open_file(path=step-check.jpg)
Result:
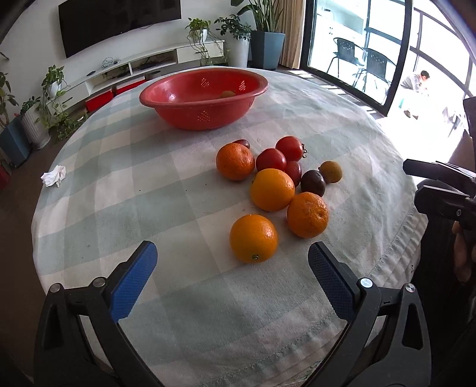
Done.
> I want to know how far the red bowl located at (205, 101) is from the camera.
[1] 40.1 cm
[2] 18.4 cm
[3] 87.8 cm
[2]
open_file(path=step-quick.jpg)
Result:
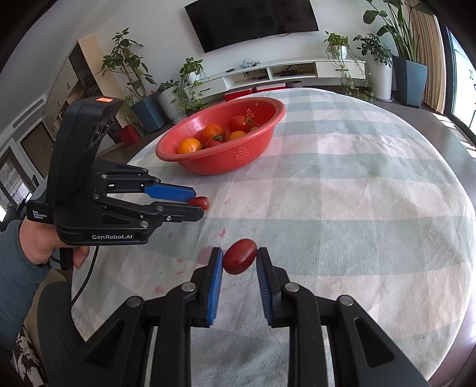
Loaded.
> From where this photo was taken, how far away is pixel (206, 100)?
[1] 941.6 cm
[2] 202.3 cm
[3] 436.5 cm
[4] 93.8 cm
[2]
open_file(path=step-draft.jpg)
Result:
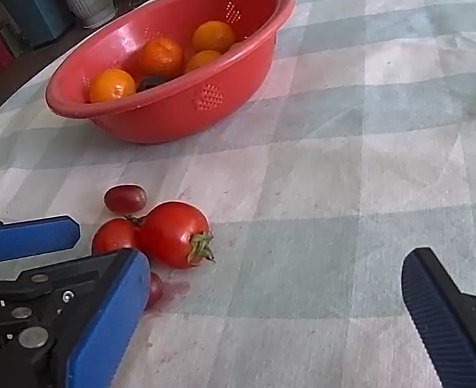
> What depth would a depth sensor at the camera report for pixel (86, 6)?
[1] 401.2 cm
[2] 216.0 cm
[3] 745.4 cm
[2]
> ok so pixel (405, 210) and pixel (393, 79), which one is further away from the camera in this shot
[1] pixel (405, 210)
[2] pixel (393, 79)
[2]
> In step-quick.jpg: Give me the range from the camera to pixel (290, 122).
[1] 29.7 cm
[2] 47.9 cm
[1]
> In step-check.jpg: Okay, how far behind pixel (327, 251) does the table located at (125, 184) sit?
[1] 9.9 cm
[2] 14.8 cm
[1]
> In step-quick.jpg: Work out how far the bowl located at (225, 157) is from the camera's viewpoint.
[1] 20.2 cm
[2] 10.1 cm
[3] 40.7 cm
[1]
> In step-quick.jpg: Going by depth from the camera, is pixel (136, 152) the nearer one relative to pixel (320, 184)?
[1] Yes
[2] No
[2]
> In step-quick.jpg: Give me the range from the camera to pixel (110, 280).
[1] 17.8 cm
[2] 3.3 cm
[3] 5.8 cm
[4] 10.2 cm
[1]
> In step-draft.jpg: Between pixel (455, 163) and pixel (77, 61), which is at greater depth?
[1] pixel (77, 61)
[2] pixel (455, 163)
[1]
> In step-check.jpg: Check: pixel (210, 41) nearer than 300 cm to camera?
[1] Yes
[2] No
[1]
